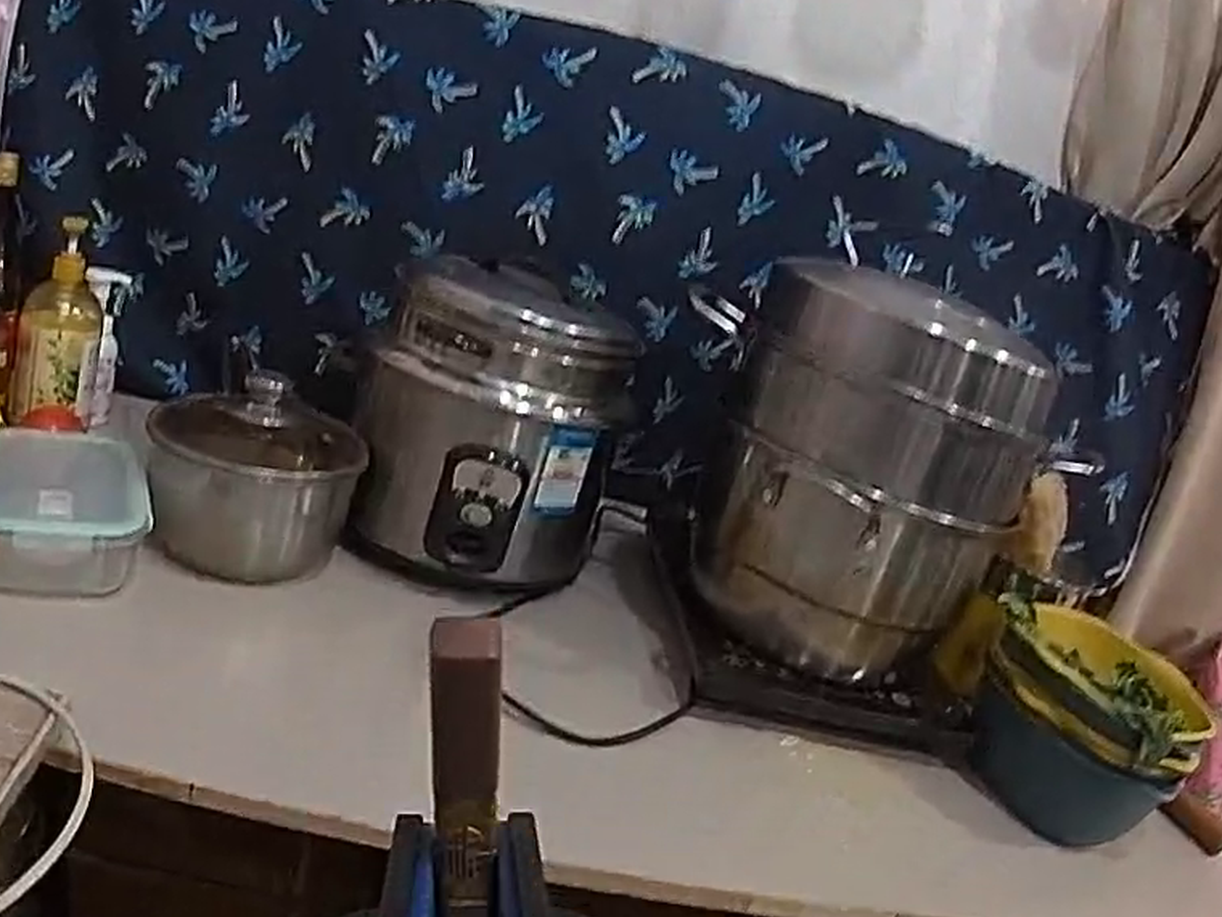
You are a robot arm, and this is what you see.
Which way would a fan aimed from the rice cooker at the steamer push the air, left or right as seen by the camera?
right
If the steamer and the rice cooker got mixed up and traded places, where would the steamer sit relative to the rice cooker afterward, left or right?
left
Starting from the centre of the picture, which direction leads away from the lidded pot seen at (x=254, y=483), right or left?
right
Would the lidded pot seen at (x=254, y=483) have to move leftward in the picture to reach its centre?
no
